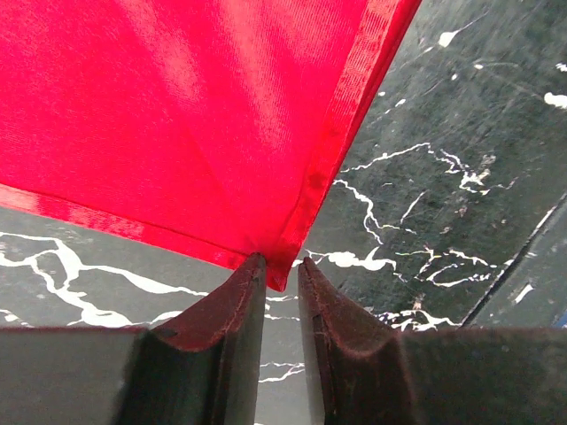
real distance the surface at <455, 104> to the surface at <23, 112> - 0.15 m.
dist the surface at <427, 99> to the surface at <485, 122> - 0.03 m.
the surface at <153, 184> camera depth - 0.14 m.
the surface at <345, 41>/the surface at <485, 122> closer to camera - The surface at <345, 41>.
